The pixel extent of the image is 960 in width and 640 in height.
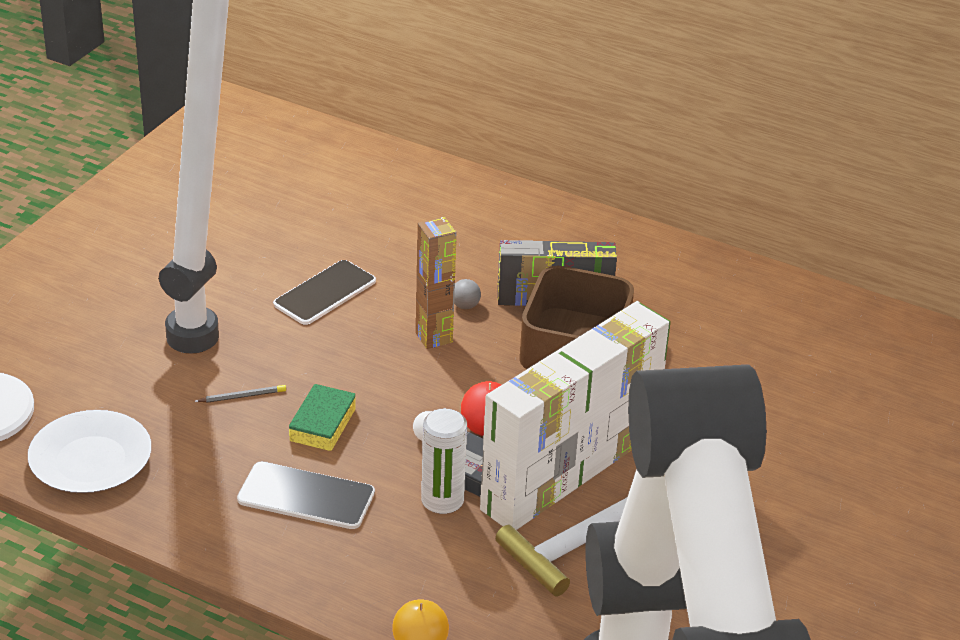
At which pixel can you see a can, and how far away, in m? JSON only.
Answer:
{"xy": [443, 461], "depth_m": 2.241}

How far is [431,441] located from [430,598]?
0.19m

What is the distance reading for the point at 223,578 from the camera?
7.226 feet

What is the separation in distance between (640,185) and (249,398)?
2.332ft

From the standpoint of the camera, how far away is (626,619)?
197.9cm

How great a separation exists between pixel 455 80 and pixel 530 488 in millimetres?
832

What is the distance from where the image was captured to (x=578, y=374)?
2228 millimetres

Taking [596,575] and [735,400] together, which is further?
[596,575]

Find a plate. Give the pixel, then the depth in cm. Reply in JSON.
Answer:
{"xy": [89, 451], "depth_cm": 236.2}

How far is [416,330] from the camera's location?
257.4cm

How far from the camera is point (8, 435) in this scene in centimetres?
237.3

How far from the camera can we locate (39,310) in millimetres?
2591

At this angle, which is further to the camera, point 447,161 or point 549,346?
point 447,161

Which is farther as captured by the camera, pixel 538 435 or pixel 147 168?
pixel 147 168

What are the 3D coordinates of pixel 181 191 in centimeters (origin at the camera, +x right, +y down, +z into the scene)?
(-38.2, -16.4, 237.4)

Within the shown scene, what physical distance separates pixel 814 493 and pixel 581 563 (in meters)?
0.33

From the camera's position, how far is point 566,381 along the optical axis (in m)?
2.22

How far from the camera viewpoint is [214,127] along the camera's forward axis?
2.31m

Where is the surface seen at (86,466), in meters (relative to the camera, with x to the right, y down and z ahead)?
(-0.496, 0.185, 2.340)
